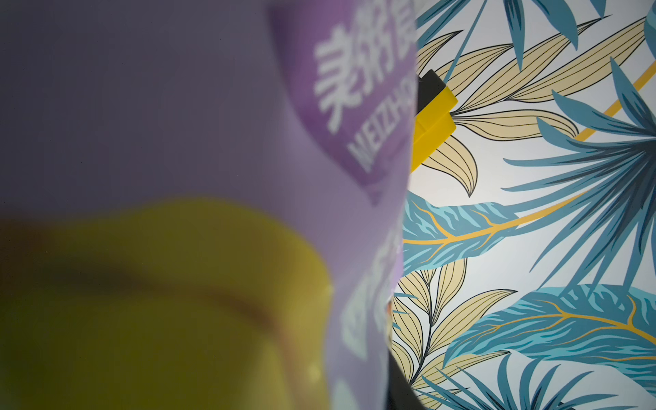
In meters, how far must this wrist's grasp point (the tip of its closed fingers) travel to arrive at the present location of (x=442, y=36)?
0.555

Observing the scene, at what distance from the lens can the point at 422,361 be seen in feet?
2.144

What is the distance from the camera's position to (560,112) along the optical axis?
43.3 centimetres

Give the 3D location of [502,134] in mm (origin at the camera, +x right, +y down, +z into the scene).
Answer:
(367, -128, 467)

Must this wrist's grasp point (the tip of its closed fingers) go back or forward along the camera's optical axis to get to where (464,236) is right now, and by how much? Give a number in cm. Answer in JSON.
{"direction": "forward", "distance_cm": 44.3}

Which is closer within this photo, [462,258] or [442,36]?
[442,36]

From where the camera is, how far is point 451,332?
0.607 metres

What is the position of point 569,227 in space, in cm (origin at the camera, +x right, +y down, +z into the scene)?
(51.3, 5.0, 47.6)

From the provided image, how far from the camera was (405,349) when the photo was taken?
65.9cm

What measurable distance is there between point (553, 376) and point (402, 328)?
0.359m

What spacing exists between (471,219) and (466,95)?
0.249m

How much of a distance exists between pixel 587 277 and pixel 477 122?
392 millimetres

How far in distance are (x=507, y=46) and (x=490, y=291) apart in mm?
491

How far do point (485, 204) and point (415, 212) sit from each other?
145 millimetres

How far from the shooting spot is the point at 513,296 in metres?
0.542

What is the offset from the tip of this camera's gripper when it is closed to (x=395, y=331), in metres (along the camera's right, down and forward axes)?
(0.208, 0.291, 0.557)

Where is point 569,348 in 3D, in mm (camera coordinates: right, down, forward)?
(579, 320, 538)

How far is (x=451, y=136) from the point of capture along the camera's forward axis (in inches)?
19.42

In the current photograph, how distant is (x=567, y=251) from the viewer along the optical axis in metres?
0.488

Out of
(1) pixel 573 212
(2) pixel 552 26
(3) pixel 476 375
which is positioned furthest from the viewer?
(3) pixel 476 375

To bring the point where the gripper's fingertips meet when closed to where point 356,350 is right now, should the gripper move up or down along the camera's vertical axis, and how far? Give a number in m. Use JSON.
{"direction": "up", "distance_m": 0.019}

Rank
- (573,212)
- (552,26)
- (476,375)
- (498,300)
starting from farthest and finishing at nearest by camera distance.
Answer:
(476,375), (498,300), (573,212), (552,26)

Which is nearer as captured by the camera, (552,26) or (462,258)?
(552,26)

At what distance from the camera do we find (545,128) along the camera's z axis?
1.462ft

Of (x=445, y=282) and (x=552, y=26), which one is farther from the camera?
(x=445, y=282)

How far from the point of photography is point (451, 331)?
607 millimetres

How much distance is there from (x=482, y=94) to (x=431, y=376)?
692 mm
